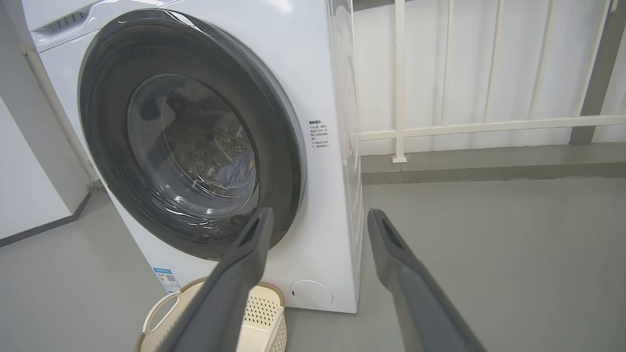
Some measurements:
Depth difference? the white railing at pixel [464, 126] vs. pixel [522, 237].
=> My estimate is 39.5 centimeters.
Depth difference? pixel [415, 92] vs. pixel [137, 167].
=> My estimate is 60.2 centimeters.
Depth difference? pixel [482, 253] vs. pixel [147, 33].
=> My estimate is 35.5 centimeters.
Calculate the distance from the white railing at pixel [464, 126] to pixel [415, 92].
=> ~27.5 centimeters
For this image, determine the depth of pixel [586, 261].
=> Roughly 59.1 centimeters from the viewpoint.
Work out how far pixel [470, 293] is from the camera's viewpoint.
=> Close to 57.0 centimeters.
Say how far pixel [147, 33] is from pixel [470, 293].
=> Around 81.6 centimeters.
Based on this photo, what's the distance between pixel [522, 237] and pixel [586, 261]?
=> 14.7 centimeters or so.
